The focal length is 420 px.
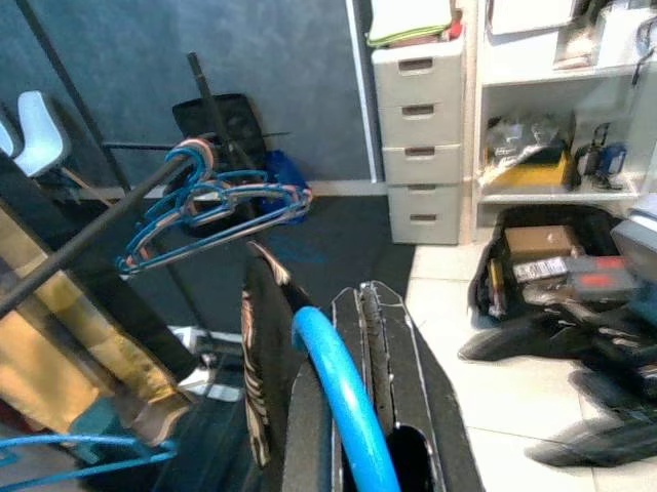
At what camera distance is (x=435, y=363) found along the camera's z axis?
0.080 metres

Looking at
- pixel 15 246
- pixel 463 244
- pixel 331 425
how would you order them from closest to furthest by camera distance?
pixel 331 425
pixel 15 246
pixel 463 244

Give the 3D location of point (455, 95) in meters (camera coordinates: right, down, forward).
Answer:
(0.350, -0.428, 1.191)

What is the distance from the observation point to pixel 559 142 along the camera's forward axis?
53.34 inches

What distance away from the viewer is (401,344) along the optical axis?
82 millimetres

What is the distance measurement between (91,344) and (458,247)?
1.303 meters

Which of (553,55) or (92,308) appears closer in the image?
(92,308)

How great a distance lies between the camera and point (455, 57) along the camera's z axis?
3.693 ft

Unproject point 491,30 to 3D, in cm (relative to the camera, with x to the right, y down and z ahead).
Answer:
(42.4, -57.8, 111.4)

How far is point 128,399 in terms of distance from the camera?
55.3cm

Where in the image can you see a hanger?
(341, 390)

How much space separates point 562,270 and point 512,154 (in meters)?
0.395

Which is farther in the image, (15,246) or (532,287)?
(532,287)

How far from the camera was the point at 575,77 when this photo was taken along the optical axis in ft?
3.724

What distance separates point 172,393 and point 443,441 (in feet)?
1.967

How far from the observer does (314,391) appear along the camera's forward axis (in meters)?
0.072

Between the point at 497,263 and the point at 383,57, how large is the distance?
71.3cm

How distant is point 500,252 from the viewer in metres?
1.315
